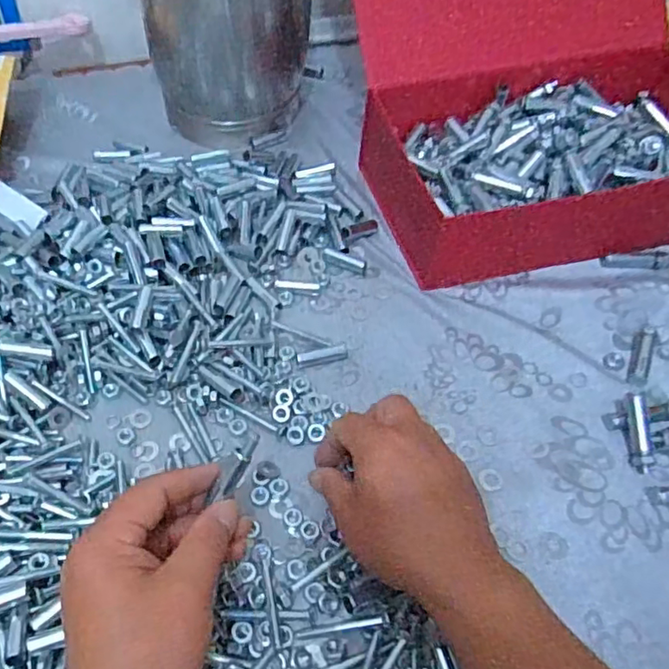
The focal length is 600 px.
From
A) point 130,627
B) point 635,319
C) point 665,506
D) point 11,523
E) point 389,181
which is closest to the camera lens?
point 130,627

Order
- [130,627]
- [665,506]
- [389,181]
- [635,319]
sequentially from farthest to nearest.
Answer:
[389,181] → [635,319] → [665,506] → [130,627]

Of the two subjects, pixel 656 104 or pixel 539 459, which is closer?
pixel 539 459

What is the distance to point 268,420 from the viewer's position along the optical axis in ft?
1.406

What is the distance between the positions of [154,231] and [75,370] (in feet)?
0.466

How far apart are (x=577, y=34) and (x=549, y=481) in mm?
443

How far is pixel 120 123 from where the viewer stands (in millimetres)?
652

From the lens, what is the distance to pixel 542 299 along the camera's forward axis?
0.536 meters

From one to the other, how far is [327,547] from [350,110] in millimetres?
501

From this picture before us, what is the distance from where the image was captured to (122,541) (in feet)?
0.851

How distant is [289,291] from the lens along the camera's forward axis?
512mm

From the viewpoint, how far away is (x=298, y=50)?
0.627m

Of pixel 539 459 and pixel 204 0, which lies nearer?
pixel 539 459

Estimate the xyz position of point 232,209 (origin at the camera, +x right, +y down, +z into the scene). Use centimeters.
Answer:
(-9.8, -11.1, 54.8)

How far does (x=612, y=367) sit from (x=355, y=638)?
0.943 ft

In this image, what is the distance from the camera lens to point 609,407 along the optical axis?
469 mm

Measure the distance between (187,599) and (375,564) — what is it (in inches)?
4.48

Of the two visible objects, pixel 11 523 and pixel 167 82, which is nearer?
pixel 11 523

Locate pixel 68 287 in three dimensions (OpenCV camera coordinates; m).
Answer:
(-0.214, -0.036, 0.453)

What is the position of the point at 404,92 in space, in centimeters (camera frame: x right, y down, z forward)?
(5.7, -21.8, 59.0)

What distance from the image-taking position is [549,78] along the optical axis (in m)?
0.633

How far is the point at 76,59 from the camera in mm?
734

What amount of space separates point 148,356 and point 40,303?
97 millimetres
